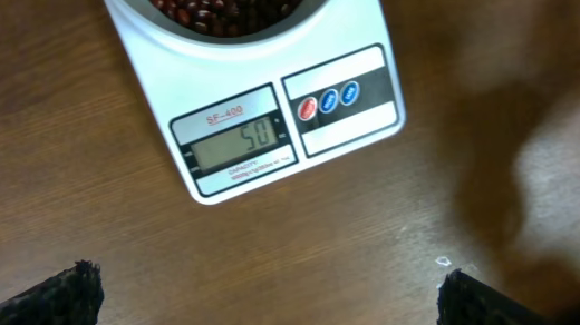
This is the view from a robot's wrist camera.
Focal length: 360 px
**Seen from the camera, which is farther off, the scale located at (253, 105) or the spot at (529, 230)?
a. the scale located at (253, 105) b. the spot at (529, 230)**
b

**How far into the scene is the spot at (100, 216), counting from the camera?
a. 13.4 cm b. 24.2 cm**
b

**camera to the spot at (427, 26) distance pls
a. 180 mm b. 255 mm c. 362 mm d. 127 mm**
b

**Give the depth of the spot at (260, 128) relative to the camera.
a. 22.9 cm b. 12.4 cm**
a

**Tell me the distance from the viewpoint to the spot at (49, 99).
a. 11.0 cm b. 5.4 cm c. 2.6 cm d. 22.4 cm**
d

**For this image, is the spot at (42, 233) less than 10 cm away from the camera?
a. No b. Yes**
a

